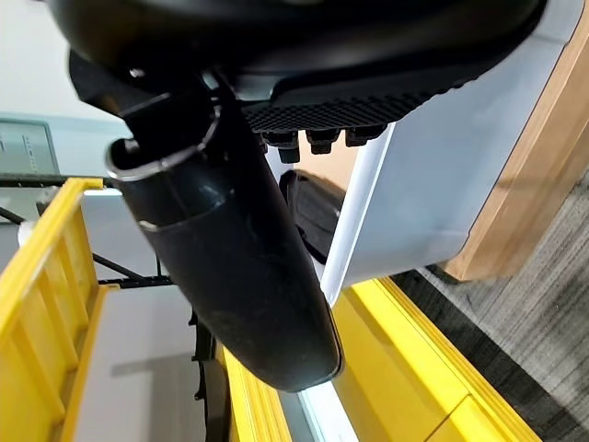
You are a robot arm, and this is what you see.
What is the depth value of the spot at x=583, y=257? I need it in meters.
0.505
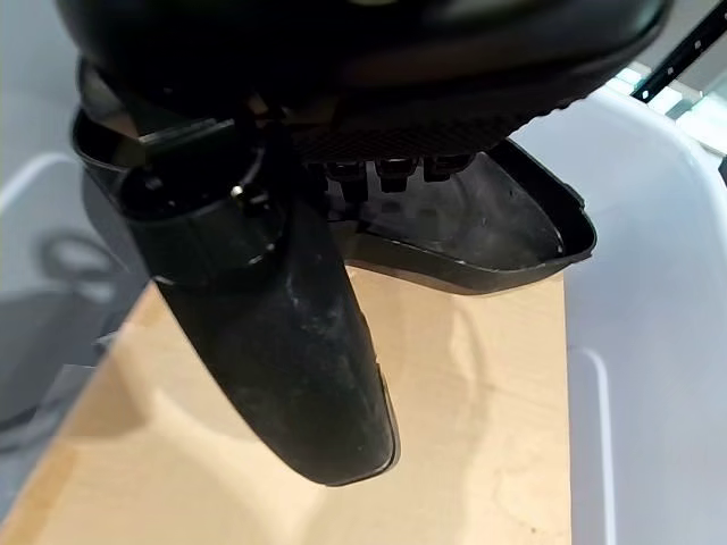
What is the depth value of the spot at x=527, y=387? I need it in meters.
0.193
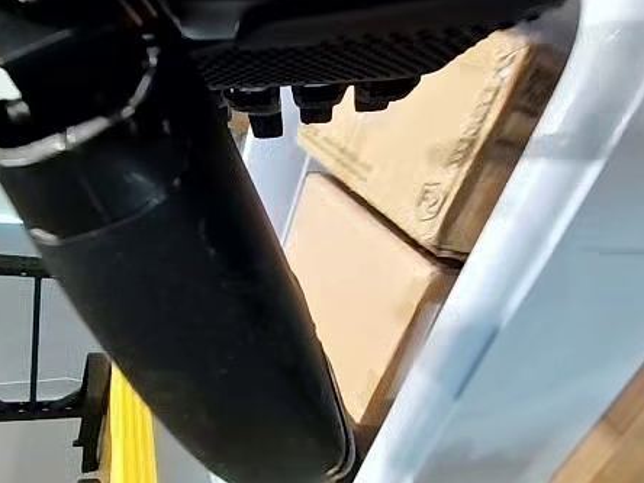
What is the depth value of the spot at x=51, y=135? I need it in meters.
0.047
